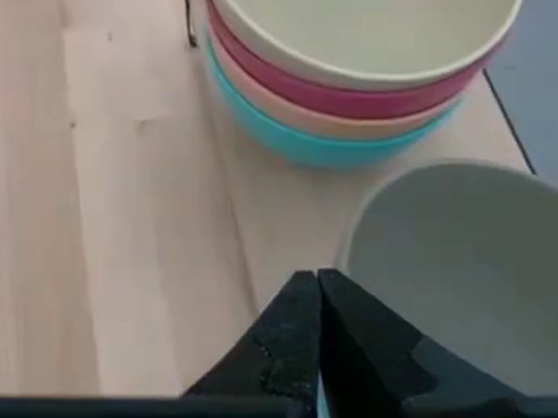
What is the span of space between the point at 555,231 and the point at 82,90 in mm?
331

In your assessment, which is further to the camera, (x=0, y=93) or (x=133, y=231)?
(x=0, y=93)

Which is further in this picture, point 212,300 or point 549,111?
point 549,111

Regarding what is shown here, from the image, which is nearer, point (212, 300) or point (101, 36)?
point (212, 300)

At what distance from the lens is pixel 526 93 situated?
1.469 metres

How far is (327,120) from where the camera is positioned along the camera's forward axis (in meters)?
0.236

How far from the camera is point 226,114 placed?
1.127ft

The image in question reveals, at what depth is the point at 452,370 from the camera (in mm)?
65

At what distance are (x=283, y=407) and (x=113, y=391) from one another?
305mm

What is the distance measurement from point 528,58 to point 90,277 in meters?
1.536

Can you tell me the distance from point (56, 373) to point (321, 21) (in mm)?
263

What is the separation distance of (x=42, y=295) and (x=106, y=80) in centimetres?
16.9

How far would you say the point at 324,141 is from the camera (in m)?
0.252

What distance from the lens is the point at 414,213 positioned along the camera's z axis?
0.667ft

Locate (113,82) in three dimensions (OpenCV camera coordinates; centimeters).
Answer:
(-12.8, -9.7, 39.4)

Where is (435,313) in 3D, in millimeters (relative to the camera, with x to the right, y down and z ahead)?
(63, 42, 212)

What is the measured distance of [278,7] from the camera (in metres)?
0.291

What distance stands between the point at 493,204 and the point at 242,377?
0.172 meters

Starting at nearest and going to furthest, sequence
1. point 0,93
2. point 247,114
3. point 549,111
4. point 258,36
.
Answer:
point 258,36 → point 247,114 → point 0,93 → point 549,111

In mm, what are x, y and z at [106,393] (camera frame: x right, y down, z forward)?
(-103, 110, 306)

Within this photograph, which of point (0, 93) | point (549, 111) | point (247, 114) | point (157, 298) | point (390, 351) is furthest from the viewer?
point (549, 111)

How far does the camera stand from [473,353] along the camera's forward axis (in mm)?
213

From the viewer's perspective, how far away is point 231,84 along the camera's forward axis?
258mm
